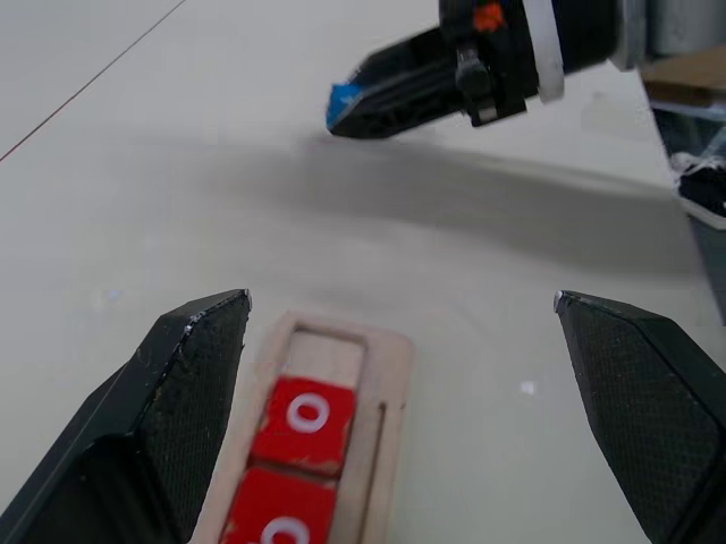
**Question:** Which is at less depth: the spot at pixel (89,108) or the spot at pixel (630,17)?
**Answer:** the spot at pixel (630,17)

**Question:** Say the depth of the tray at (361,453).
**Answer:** 6.4 in

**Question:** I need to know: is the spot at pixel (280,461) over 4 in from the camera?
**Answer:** yes

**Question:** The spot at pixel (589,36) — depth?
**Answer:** 7.2 in

